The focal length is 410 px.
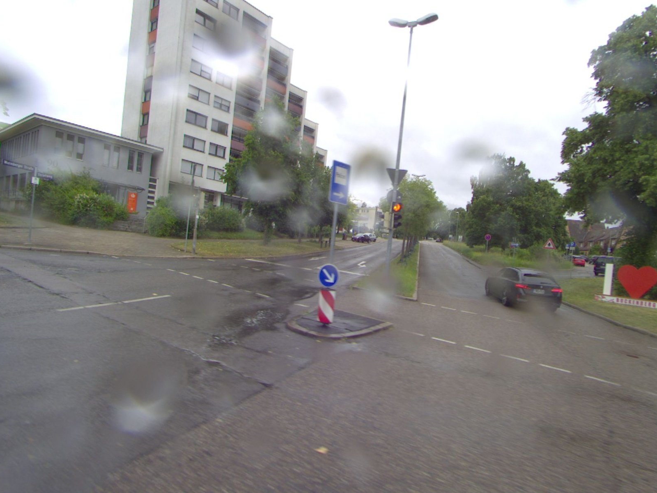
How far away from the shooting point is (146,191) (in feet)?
143

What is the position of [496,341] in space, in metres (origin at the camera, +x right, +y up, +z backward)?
(3.71, -2.02, -8.78)

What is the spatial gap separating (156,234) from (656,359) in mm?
27888

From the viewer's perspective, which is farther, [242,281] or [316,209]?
[316,209]

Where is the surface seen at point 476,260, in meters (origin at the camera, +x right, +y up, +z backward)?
(17.39, -1.60, -47.18)

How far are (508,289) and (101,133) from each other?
3888 cm

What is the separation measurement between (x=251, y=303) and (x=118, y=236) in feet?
62.9

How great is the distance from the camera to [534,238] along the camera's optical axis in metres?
53.2

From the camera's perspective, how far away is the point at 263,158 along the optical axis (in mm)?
30723

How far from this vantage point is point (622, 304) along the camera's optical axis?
704 inches

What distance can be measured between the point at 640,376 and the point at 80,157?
4416 cm

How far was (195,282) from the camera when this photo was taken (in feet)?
40.5

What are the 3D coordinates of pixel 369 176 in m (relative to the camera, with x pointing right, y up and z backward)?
(0.77, 1.24, -7.53)

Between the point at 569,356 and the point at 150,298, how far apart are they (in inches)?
354

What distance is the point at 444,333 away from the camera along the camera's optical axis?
9.12m

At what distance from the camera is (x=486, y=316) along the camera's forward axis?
12.6m

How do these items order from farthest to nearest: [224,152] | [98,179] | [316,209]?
[224,152], [98,179], [316,209]

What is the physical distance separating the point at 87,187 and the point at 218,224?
10090 millimetres

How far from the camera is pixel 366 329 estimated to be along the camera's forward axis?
767 cm

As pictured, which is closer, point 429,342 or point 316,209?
point 429,342

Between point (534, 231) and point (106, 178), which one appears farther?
point (534, 231)

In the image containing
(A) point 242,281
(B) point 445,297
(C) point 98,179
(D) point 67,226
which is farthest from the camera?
(C) point 98,179

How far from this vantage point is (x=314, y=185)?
3684 centimetres
